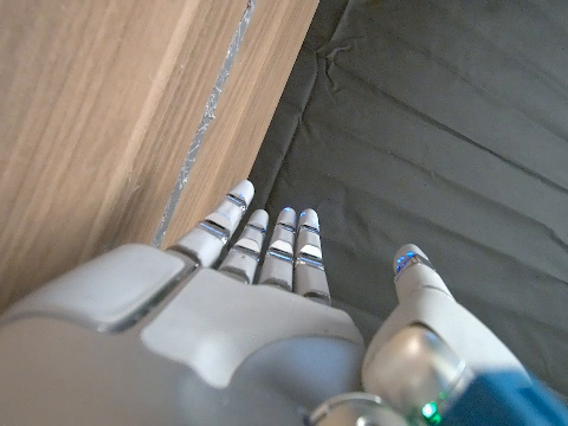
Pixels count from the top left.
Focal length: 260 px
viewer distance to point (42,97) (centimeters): 12.0
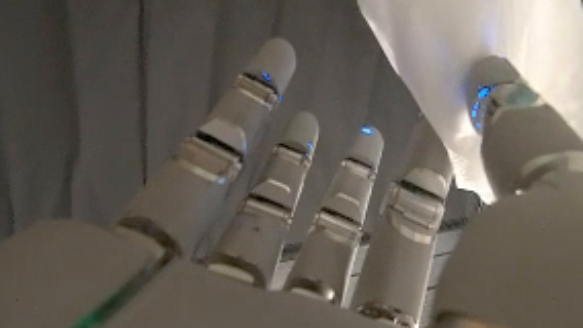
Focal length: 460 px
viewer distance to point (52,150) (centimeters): 68.6
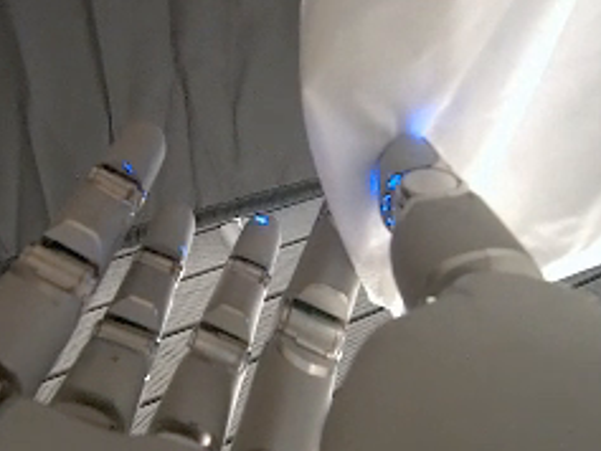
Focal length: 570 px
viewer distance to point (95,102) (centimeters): 66.7
